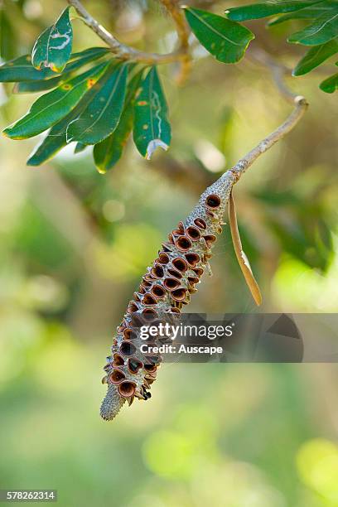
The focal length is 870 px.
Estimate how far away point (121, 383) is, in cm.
39.8
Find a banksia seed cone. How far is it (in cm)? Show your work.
Location: (162, 297)
Edge pixels: (103, 417), (227, 175)
Size in pixels = sqrt((227 - 103)^2 + (417 - 175)^2) = 272 px
True size ≈ 12.6 cm
Depth = focal length * true size / size in pixels = 870 * 12.6 / 272 = 40.3 cm
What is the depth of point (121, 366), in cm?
39.9
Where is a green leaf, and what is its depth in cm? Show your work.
Location: (120, 133)
Edge pixels: (101, 172), (142, 70)
Size in pixels = sqrt((142 - 101)^2 + (172 - 70)^2) = 110 px
True size ≈ 6.3 cm
Depth = focal length * true size / size in pixels = 870 * 6.3 / 110 = 49.8 cm
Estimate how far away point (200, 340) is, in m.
0.45
